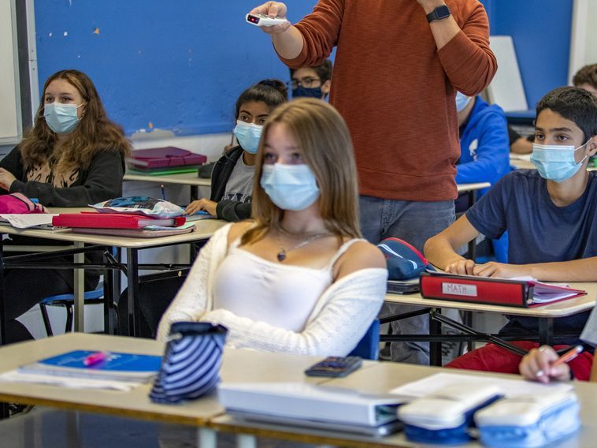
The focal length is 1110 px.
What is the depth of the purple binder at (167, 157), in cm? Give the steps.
Endpoints: (128, 163), (205, 156)
True span ≈ 35.6 cm
Apparent span = √((205 - 128)² + (163 - 156)²) = 77 px
Distance = focal length · true span / apparent span = 1110 · 35.6 / 77 = 513.2 cm
